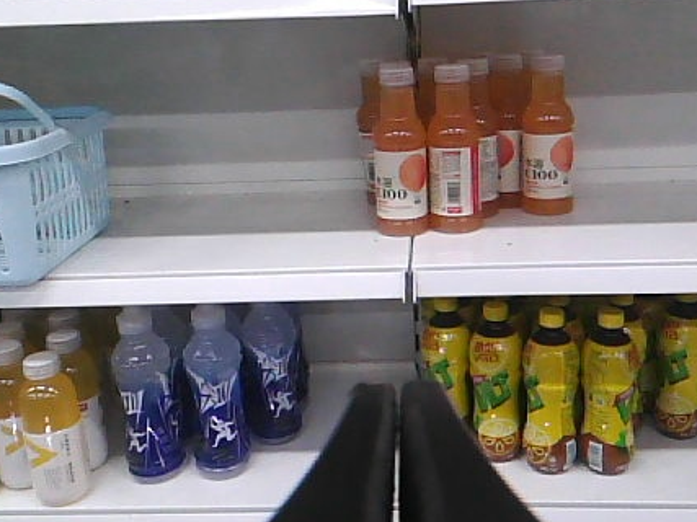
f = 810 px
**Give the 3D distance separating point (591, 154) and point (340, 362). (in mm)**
About 506 mm

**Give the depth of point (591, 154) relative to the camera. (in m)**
About 1.14 m

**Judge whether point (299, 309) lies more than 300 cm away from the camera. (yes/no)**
No

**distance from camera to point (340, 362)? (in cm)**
About 130 cm

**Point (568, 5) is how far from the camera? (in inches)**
About 42 in

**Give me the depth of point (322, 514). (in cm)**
About 8 cm

